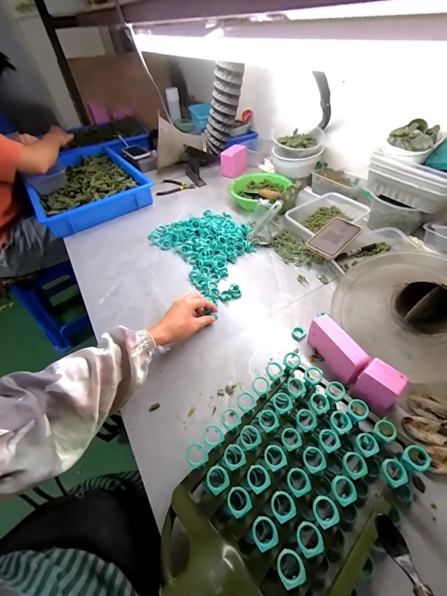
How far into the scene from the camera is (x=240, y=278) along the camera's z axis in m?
0.666

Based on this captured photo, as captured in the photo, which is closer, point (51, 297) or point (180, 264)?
point (180, 264)

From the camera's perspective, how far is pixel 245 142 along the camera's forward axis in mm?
1155

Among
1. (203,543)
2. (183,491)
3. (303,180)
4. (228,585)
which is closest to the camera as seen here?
(228,585)

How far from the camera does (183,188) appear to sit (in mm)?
1019

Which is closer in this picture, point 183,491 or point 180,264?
point 183,491

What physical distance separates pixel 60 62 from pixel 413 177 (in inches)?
63.26

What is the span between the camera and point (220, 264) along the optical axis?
2.208 feet

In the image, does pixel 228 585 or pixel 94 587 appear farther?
pixel 94 587

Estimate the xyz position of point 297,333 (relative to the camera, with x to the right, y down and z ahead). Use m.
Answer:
(0.152, 0.073, 0.535)

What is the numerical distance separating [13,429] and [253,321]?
0.419 meters

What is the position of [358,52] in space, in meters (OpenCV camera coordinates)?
(0.381, -0.689, 0.732)

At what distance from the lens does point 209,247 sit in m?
0.714

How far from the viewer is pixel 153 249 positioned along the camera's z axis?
772 millimetres

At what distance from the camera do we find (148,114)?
1467mm

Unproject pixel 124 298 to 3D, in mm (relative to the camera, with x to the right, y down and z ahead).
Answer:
(-248, 2, 649)

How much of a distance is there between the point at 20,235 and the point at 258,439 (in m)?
1.183

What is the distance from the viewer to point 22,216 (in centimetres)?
104.0

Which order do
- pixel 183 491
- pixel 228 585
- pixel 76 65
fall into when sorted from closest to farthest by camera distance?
pixel 228 585
pixel 183 491
pixel 76 65

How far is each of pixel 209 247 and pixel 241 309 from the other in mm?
215

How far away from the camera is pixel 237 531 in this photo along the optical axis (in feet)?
0.998

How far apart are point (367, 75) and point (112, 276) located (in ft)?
3.054

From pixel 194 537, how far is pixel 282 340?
336 mm
